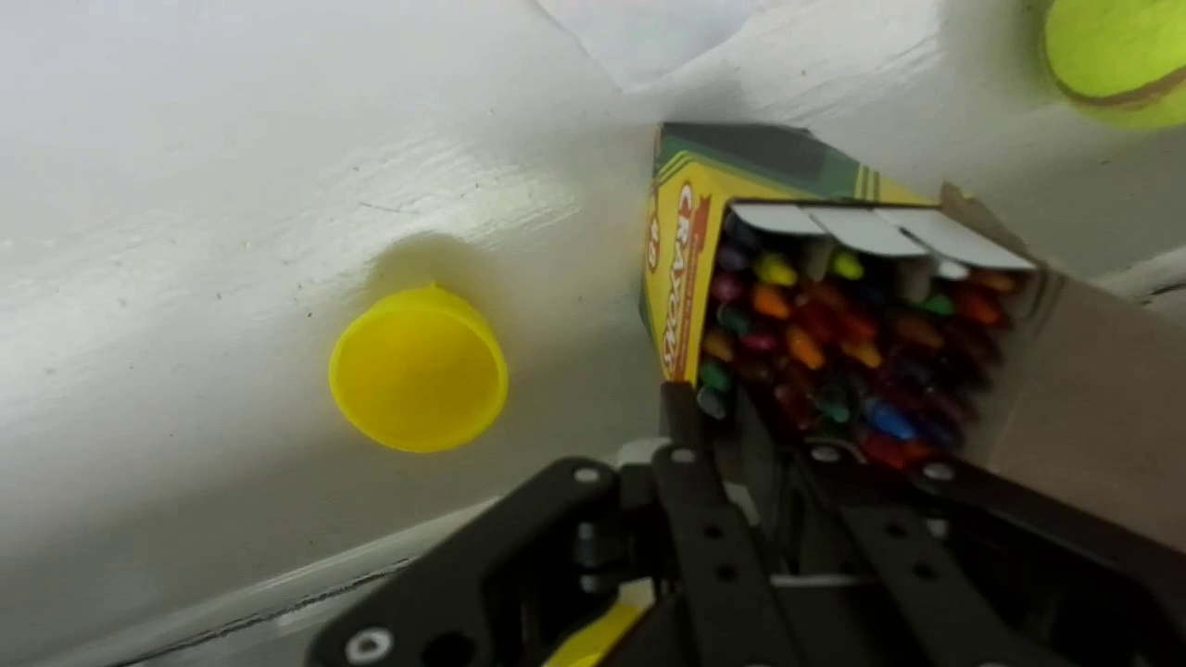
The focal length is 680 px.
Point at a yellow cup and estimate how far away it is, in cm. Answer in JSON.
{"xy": [418, 364], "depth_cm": 26.2}
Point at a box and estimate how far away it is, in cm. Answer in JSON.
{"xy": [1077, 432], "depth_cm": 14.1}
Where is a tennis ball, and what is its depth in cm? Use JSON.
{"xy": [1114, 49], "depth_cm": 19.8}
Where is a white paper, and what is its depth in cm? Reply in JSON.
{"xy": [640, 35], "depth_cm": 21.4}
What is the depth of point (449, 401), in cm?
25.8
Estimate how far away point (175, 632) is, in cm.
32.1
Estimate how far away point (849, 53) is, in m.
0.233
